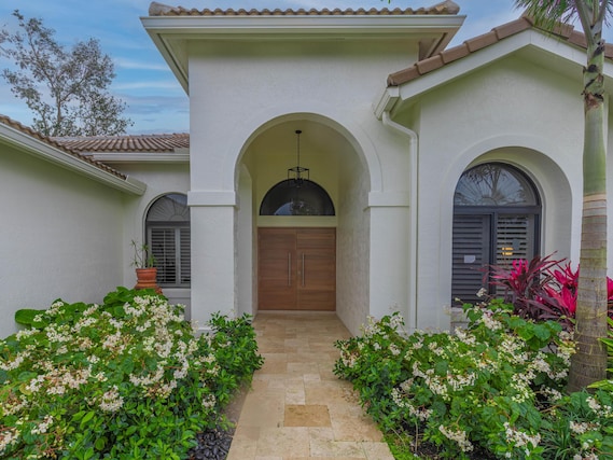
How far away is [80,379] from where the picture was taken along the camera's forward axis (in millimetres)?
2439

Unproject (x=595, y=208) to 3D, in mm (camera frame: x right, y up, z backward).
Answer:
(2667, 199, -2758)

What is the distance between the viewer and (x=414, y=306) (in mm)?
4744

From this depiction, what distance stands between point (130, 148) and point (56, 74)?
15505 mm

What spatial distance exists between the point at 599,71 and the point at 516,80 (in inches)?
87.7

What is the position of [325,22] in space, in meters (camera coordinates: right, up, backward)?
(0.31, 3.35, -4.74)

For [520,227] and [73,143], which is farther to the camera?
[73,143]

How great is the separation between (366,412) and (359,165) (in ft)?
13.5

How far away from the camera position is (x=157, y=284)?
22.8ft

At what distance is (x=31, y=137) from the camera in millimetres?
4053

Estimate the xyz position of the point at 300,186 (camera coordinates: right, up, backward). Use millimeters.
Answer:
(-186, 1222, -8326)

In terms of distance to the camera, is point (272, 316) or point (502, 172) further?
point (272, 316)

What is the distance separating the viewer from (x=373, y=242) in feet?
16.6

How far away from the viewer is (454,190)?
467 centimetres

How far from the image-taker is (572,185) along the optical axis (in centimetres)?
464

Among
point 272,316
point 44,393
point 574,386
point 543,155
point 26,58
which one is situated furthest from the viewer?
point 26,58

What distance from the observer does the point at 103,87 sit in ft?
58.5

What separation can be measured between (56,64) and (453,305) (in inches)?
899

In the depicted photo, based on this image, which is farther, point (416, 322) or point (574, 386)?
point (416, 322)

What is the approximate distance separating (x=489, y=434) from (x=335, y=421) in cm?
163

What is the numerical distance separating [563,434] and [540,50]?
4892mm

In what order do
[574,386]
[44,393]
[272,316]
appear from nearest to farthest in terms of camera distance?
[44,393], [574,386], [272,316]

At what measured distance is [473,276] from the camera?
504 cm
